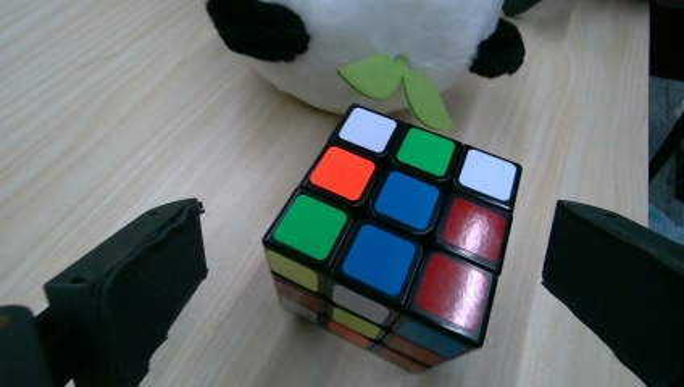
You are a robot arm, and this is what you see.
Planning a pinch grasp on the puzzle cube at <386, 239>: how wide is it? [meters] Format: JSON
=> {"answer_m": 0.056}
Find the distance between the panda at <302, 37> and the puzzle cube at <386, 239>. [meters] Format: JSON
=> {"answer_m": 0.082}
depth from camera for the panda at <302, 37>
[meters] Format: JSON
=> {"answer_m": 0.127}
